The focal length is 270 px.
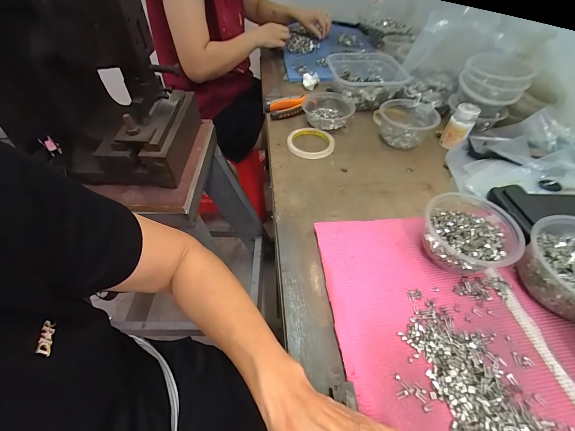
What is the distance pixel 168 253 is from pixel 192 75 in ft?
2.22

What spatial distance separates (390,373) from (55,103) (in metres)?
0.64

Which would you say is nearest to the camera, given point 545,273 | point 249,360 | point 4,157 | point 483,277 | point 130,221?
point 4,157

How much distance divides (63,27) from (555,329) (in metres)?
0.72

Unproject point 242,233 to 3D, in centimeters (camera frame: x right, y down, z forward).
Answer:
(-18.2, 7.3, 108.5)

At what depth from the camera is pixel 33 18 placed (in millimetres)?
355

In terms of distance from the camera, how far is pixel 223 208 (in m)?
0.94

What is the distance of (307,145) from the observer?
56.7 centimetres

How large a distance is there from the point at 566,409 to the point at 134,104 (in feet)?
2.35

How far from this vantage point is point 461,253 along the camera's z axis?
0.35m

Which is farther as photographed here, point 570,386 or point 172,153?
point 172,153

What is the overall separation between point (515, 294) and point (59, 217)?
19.64 inches

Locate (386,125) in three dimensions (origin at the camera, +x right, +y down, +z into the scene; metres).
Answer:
(0.210, -0.193, 0.580)

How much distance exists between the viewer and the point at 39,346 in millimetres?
190

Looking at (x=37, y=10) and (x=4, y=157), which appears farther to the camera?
(x=37, y=10)

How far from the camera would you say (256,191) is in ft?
4.57

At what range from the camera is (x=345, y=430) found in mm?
207

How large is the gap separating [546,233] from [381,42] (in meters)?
0.81

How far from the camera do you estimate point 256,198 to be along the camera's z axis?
139.6 centimetres

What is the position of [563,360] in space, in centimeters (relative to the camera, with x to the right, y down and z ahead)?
(30.8, 16.2, 30.3)

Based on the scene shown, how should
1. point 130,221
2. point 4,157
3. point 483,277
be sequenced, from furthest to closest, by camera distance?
1. point 483,277
2. point 130,221
3. point 4,157

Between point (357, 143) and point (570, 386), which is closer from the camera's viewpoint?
point (570, 386)

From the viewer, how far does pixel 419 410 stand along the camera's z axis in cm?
27.1
